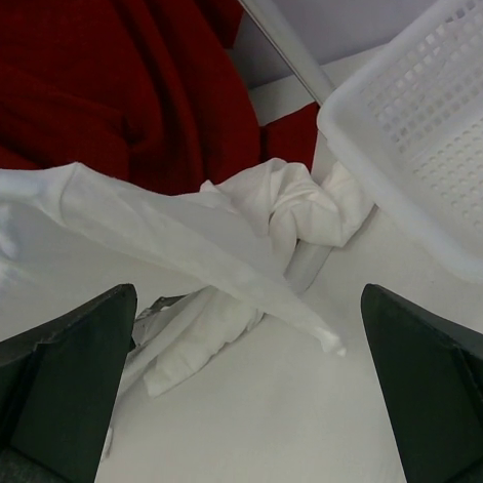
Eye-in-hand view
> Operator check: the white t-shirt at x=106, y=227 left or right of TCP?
left
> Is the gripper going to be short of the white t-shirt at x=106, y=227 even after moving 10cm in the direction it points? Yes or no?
no
